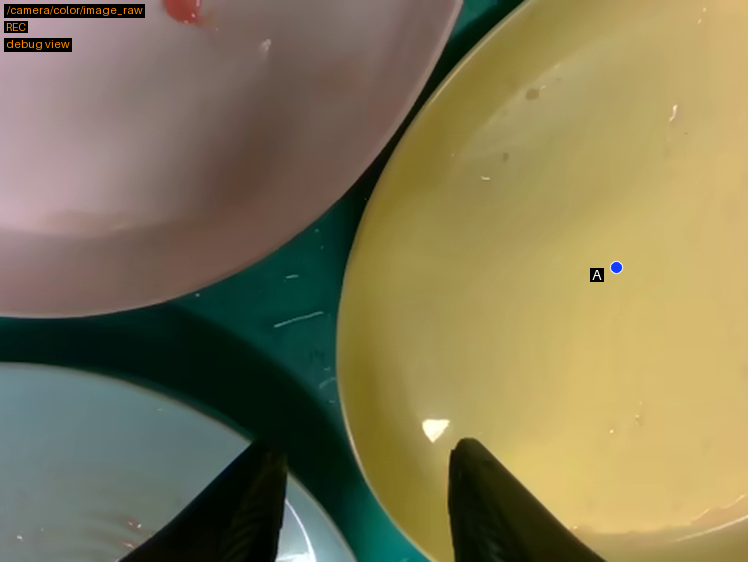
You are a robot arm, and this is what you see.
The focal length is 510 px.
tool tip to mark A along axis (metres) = 0.05
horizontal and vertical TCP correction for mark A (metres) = 0.07 right / 0.02 up
